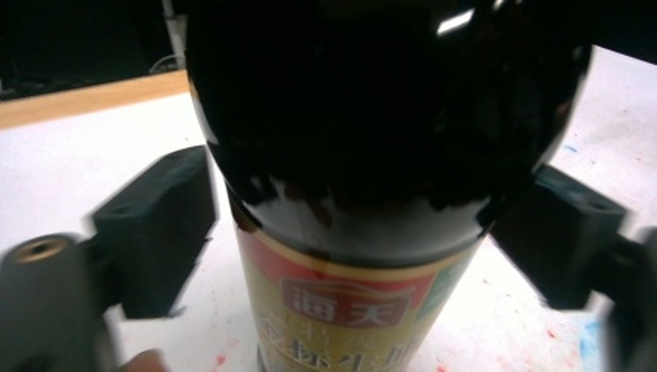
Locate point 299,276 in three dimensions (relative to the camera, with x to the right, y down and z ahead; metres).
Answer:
(-0.006, 0.019, 0.072)

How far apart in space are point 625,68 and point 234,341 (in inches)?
24.37

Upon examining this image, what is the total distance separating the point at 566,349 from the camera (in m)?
0.178

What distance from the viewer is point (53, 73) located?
4.732 ft

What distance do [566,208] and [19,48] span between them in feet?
6.282

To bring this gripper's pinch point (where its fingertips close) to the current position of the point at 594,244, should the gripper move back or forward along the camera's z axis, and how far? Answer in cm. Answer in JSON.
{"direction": "back", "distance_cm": 4.0}

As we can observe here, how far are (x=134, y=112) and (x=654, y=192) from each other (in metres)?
0.464

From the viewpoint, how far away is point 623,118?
36.9 centimetres

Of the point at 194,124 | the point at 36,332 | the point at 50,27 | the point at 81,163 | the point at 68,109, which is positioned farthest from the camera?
the point at 50,27

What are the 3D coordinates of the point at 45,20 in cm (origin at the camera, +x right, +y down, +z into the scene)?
(-110.7, -64.7, 130.7)

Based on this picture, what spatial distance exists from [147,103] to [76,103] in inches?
3.69

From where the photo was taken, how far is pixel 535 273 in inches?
3.14

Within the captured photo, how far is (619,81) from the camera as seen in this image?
0.445 metres

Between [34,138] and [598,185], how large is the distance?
474 millimetres

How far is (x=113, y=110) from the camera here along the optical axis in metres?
0.318

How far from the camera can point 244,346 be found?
17.0cm

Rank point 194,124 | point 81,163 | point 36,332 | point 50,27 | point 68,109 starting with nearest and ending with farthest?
1. point 36,332
2. point 81,163
3. point 194,124
4. point 68,109
5. point 50,27

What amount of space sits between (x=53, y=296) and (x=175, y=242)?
0.081 ft

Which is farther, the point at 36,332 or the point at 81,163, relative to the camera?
the point at 81,163

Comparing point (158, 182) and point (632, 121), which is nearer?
point (158, 182)

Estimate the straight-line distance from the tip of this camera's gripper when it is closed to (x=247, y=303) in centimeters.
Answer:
11.7

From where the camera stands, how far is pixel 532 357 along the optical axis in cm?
17.4

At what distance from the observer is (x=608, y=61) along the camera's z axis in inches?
19.79

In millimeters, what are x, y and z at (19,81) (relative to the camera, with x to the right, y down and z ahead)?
(-1326, -450, 1432)

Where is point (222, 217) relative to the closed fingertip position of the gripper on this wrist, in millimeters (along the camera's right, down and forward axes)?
(-78, 26, 124)

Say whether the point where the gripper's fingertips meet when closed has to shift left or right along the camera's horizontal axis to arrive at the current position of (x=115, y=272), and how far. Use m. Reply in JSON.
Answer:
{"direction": "left", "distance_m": 0.047}

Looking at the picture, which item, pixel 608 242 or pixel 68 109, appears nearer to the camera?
pixel 608 242
